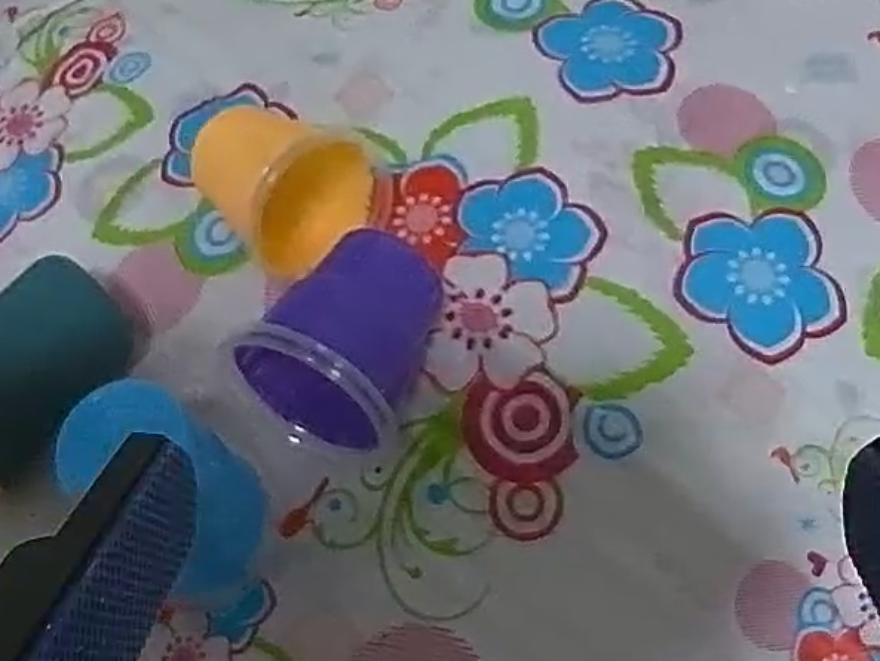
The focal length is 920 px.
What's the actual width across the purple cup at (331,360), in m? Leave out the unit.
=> 0.061
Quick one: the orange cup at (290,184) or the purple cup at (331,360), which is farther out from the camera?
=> orange cup
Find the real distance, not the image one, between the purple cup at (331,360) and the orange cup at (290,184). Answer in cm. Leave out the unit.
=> 11.4
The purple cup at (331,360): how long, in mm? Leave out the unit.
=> 91
